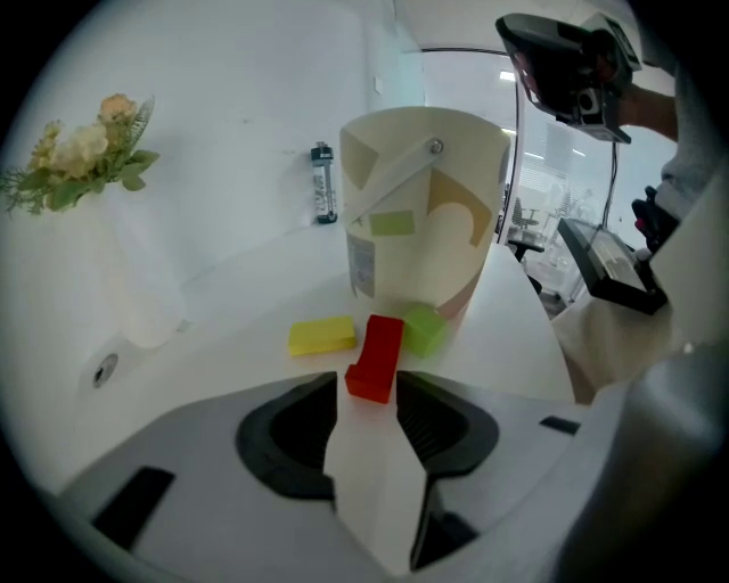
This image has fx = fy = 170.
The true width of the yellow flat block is 33 millimeters.
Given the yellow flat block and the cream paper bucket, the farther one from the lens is the yellow flat block.
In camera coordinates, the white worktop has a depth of 171 millimeters.
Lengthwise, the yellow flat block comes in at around 61 millimeters.
